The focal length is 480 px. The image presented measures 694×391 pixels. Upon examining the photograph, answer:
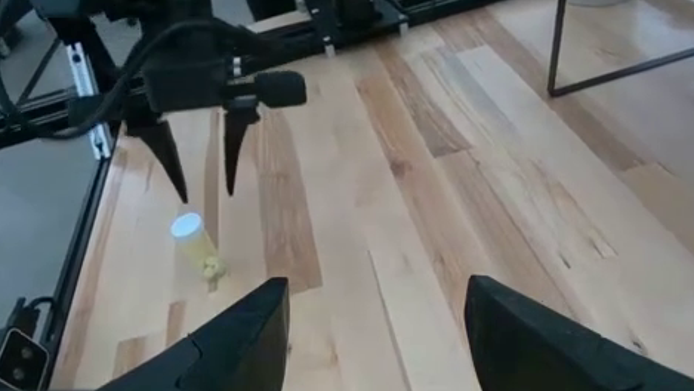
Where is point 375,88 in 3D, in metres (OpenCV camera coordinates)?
(0.034, -0.132, 0.603)

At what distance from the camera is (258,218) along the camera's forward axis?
470 mm

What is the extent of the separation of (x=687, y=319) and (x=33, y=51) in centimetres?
468.6

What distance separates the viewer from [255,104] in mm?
395

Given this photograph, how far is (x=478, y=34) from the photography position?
64.3 centimetres

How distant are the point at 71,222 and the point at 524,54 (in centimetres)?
56.4

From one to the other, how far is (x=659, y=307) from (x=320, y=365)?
23.4 cm

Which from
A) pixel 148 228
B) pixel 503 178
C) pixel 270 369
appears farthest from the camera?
pixel 148 228

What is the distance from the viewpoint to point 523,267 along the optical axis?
367 millimetres

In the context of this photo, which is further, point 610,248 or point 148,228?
point 148,228

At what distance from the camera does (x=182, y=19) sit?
0.361 metres

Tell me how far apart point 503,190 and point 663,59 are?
253mm

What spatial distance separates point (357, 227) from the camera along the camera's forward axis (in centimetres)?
43.4

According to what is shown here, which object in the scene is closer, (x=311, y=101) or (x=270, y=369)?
(x=270, y=369)

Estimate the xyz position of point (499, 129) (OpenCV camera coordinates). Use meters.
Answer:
(0.153, -0.066, 0.491)

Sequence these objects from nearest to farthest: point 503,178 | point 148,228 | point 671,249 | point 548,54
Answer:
point 671,249
point 503,178
point 148,228
point 548,54

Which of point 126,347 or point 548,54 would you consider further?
point 548,54

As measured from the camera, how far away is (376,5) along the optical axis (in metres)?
0.714

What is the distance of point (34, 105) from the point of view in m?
0.748

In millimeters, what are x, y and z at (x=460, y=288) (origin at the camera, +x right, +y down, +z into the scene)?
(86, 71, 365)

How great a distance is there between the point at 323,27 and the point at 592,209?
0.464 metres

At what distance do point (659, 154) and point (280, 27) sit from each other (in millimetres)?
568

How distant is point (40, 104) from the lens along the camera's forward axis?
748 millimetres
